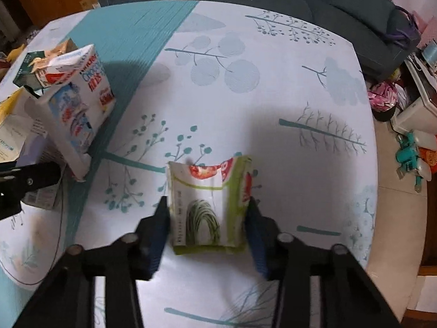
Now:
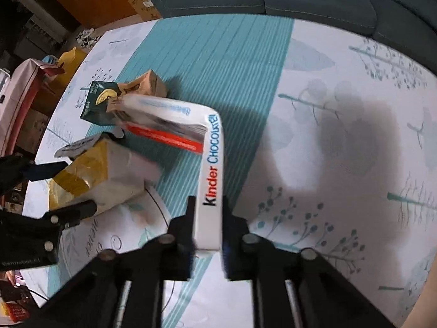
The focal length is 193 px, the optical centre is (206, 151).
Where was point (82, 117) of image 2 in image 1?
[14, 81]
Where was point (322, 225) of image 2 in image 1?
[198, 147]
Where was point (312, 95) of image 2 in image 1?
[196, 46]
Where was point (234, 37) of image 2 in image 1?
[144, 16]
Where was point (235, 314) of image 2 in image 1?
hidden
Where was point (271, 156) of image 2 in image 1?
[148, 91]
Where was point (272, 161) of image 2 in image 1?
[149, 94]
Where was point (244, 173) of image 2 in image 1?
[124, 106]
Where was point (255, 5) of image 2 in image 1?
hidden
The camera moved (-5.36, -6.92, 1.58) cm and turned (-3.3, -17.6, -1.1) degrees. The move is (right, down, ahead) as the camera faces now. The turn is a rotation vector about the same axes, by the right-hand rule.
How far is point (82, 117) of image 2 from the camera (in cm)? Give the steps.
In image 1: (14, 81)
Lens distortion: too large to triangulate
Depth by eye ≈ 19.8 cm
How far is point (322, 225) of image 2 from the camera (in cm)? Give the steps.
In image 1: (198, 147)
Lens distortion: too large to triangulate
Depth by eye ≈ 12.3 cm
